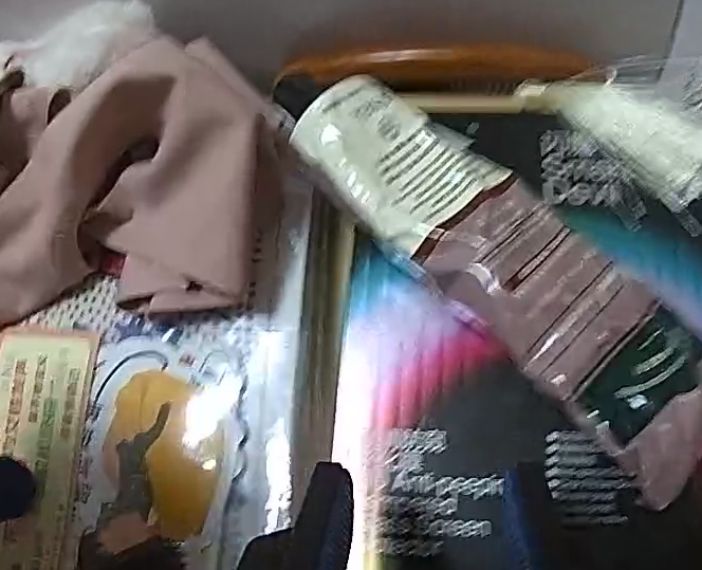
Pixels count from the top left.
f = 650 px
Depth reading at the screen-protector pack near (465, 393) in centimeters? Digits only. -> 15.2
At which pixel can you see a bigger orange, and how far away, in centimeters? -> Not in frame
